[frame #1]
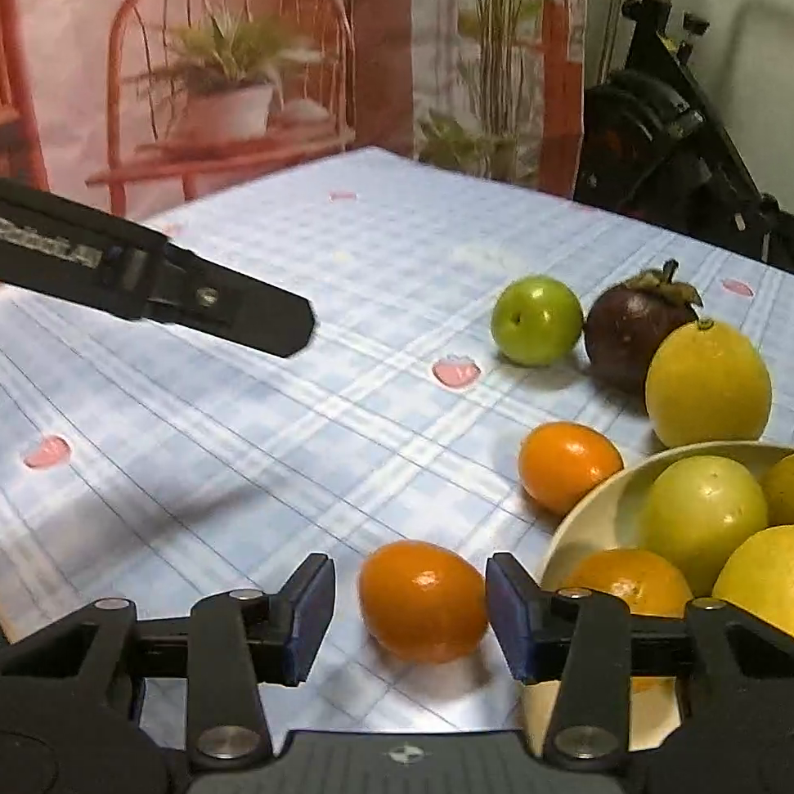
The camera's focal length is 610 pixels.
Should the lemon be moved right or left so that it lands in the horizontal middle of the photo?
left
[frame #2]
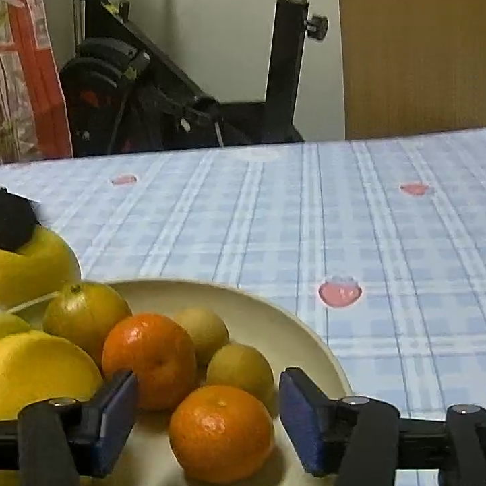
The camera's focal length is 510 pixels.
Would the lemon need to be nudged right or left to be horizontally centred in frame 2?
right
